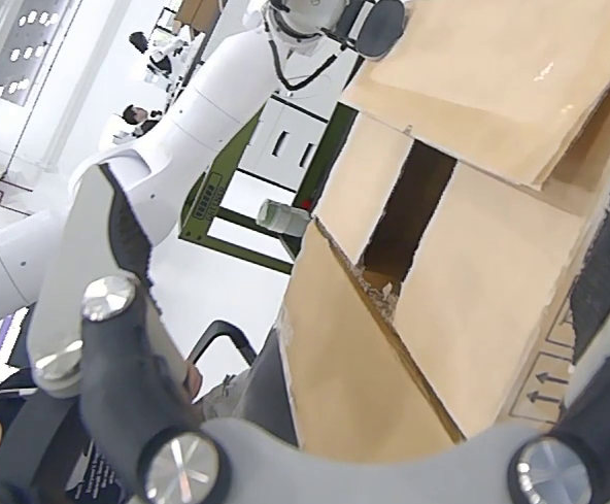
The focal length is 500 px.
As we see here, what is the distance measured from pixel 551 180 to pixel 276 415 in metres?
0.75

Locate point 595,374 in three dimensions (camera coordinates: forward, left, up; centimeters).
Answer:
(7.1, -4.2, -1.9)

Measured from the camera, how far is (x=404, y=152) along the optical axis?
0.36 m

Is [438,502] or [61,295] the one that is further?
[61,295]

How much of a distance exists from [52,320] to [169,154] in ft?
1.73

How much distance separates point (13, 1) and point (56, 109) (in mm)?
1447

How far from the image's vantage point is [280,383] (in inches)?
35.07

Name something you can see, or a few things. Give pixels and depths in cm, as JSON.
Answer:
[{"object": "box", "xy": [488, 230], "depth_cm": 24.8}]

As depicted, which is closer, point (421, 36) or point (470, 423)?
point (470, 423)

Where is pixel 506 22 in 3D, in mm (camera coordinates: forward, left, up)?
(271, -122, 141)

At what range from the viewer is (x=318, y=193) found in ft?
4.66

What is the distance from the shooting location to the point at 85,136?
21.085 feet

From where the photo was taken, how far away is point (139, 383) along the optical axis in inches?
3.01

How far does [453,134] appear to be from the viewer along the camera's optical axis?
277mm

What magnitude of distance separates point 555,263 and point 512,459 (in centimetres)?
16.8

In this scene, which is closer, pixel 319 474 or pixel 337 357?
pixel 319 474

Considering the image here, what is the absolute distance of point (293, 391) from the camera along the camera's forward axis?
0.43 metres

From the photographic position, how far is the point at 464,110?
27.7 centimetres
